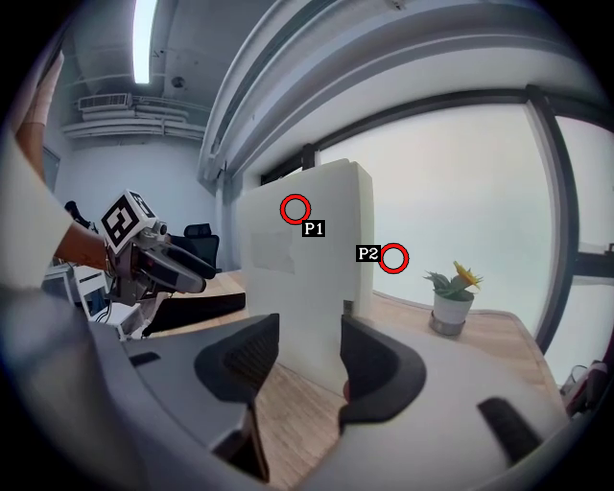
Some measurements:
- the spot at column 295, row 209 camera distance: 16.7 cm
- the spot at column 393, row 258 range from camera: 83.0 cm
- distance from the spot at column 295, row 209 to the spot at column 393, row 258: 86.5 cm
